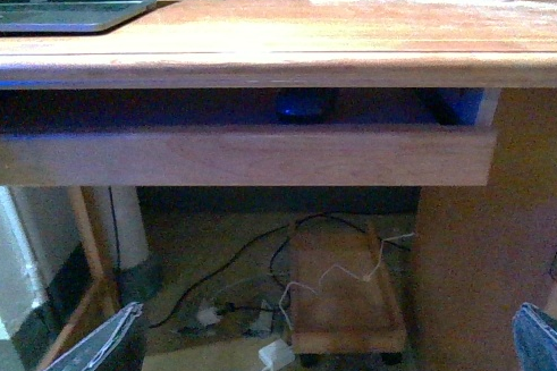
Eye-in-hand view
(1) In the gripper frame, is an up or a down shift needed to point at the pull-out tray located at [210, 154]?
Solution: down
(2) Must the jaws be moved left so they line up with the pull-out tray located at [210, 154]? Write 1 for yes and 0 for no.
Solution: 1
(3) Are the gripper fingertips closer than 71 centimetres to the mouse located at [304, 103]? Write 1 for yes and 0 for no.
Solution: 1
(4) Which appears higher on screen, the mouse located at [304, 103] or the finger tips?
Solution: the mouse located at [304, 103]
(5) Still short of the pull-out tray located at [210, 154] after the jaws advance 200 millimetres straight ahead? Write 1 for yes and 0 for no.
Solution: 1
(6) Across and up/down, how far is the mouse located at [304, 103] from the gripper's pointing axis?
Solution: right 0.3 centimetres, down 3.6 centimetres
